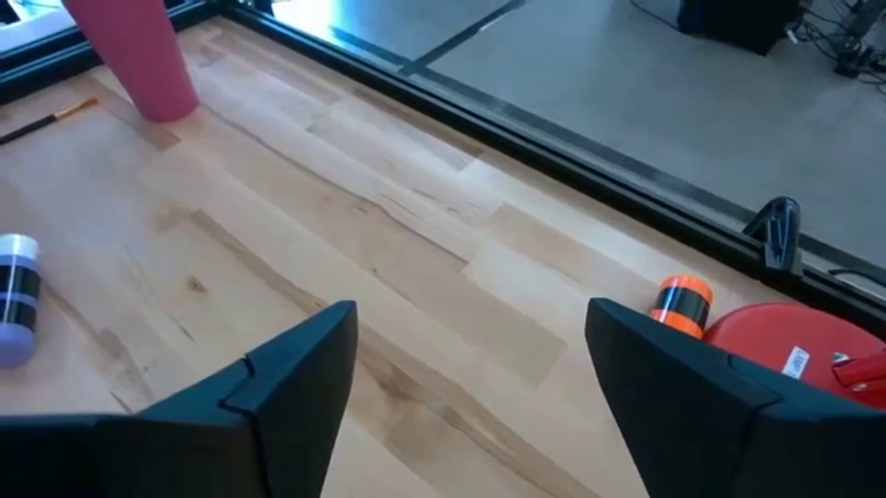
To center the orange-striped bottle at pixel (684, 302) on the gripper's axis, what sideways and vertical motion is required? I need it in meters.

right by 0.154 meters and down by 0.087 meters

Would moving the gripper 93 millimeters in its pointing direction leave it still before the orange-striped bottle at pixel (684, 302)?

yes

